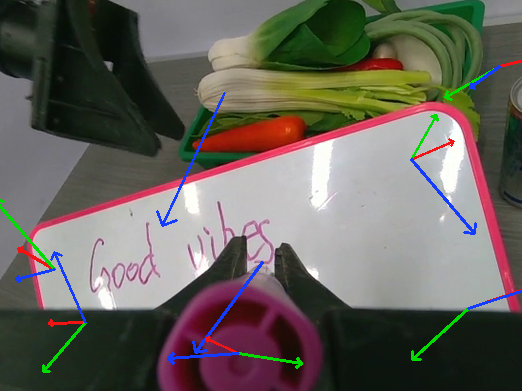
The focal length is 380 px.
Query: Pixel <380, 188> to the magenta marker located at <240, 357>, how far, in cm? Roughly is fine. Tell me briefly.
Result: My estimate is 23 cm.
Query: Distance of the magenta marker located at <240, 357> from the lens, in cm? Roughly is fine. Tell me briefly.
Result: Around 4 cm.
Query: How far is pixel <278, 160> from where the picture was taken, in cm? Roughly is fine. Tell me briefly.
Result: It's roughly 29 cm from the lens.
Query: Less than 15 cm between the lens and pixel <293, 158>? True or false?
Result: false
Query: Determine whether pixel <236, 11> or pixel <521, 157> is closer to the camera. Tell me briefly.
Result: Should be pixel <521, 157>.
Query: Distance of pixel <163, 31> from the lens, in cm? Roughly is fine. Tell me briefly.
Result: Approximately 81 cm.
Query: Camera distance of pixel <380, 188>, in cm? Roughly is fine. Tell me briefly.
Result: 26 cm, roughly.
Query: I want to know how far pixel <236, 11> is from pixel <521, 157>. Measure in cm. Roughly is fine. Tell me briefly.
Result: My estimate is 55 cm.
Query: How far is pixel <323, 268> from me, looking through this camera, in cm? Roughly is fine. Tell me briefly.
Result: I'd estimate 27 cm.
